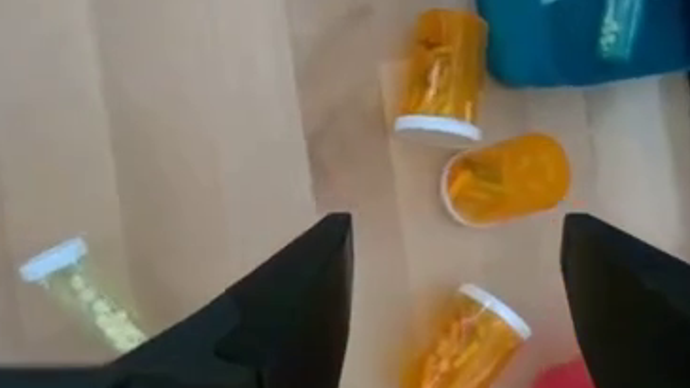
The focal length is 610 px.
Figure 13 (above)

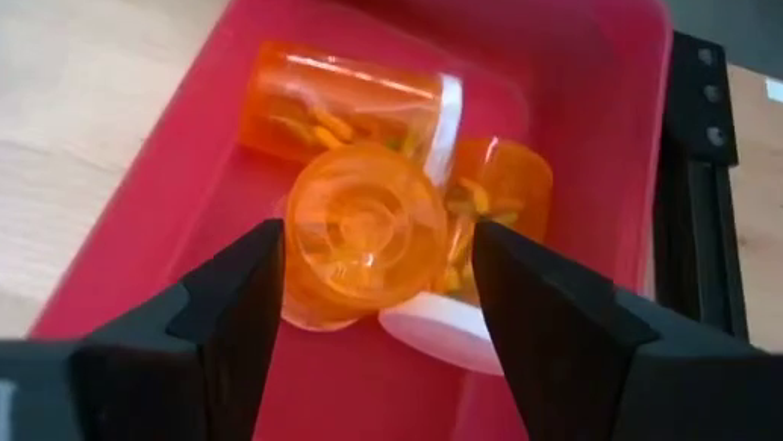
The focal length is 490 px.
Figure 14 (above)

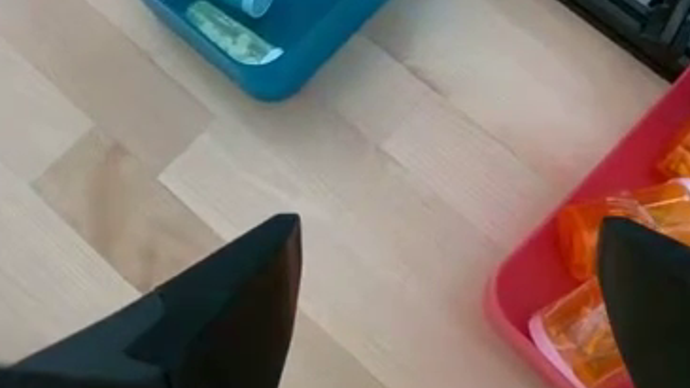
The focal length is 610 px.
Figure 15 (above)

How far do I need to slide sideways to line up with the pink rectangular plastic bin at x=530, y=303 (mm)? Right 62 millimetres.
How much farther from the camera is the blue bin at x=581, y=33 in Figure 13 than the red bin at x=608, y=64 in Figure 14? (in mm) 230 millimetres.
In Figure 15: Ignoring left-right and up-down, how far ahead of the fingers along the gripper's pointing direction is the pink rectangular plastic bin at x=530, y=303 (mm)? 172 millimetres.
